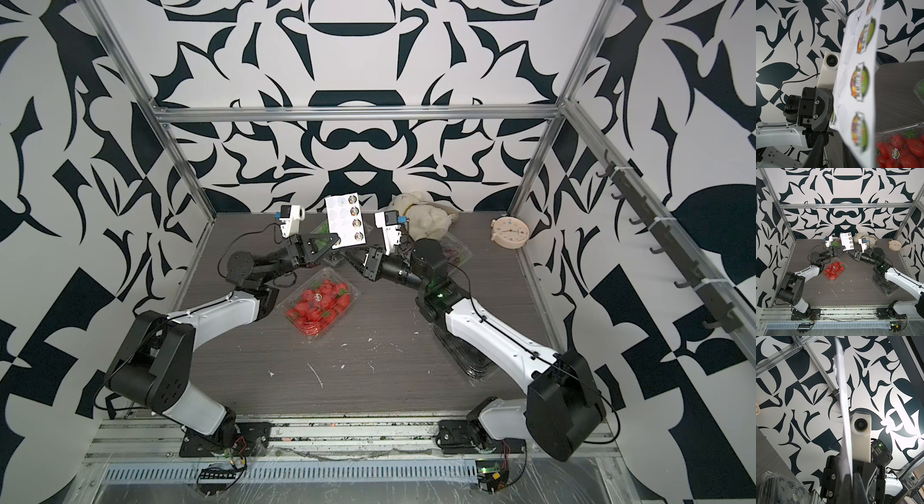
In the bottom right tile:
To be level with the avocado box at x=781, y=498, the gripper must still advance 0.16 m.
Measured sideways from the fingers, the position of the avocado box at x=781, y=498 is 0.22 m to the left.
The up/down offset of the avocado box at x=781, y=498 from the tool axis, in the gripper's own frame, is 0.30 m down.
